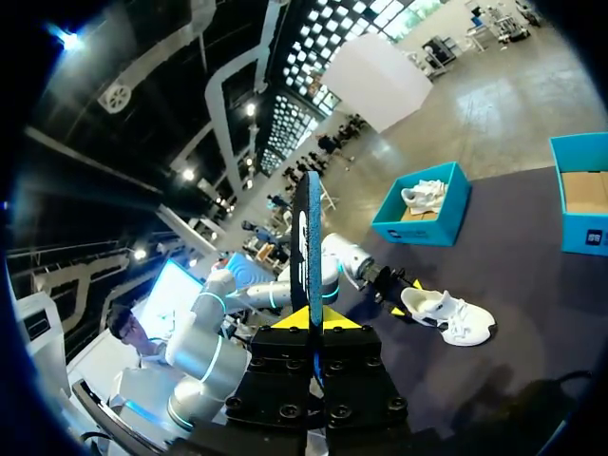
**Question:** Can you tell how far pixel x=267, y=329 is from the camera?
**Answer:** 0.08 m

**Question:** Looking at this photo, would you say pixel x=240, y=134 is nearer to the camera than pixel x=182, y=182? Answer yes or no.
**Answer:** no

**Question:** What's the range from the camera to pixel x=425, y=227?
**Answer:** 0.60 m

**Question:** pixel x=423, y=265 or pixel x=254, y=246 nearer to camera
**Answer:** pixel x=423, y=265

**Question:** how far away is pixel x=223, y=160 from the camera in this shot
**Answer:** 6.78 m

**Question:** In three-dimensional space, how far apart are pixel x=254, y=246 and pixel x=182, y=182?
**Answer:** 3.62 m

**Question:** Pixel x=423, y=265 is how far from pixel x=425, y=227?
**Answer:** 0.15 m

